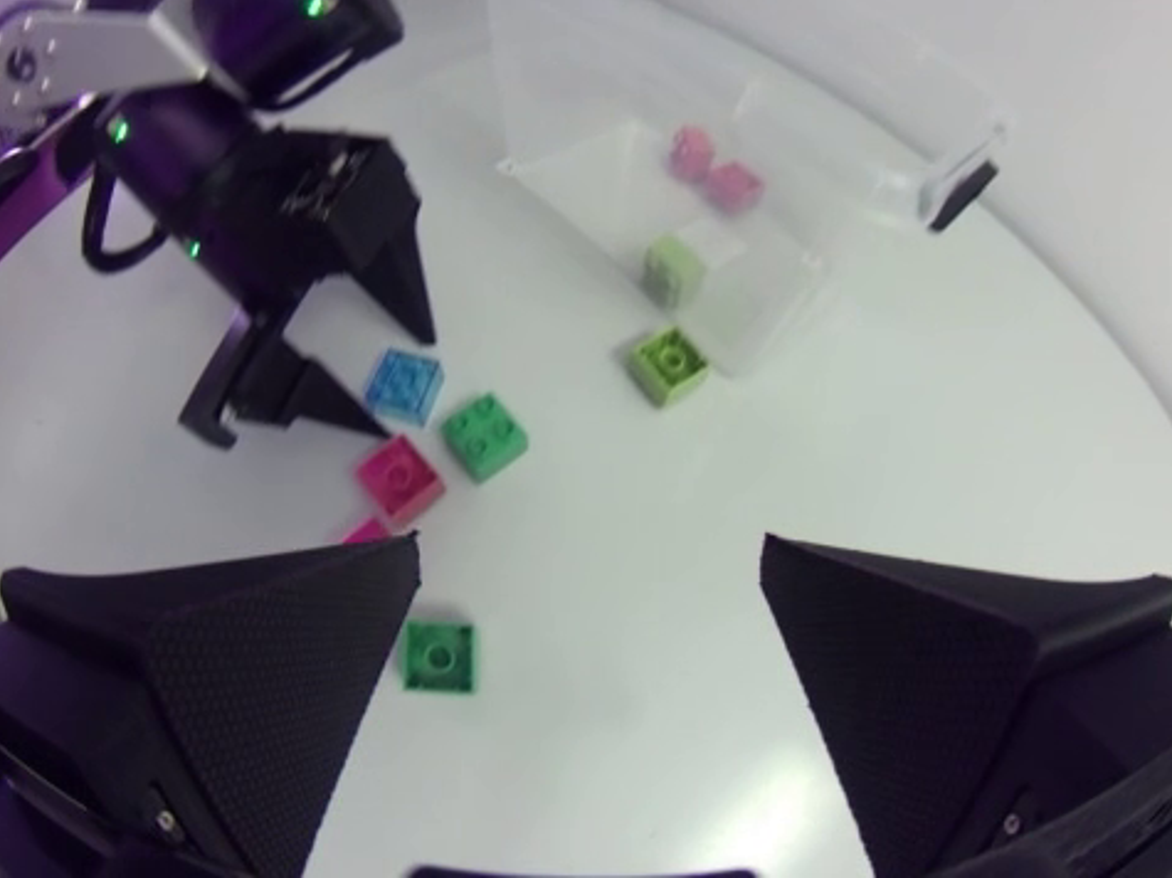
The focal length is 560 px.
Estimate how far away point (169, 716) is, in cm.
3.6
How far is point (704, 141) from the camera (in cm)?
21.3
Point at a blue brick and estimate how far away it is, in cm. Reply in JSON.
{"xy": [403, 383], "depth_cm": 28.1}
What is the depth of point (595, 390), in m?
0.310
